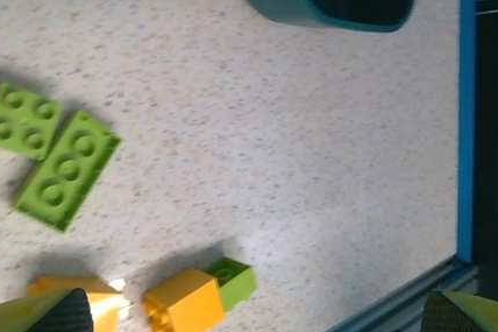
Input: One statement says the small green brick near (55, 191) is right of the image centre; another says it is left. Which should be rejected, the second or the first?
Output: The first.
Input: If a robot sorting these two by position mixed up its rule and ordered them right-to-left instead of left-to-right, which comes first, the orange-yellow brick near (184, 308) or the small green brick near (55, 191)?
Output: The orange-yellow brick.
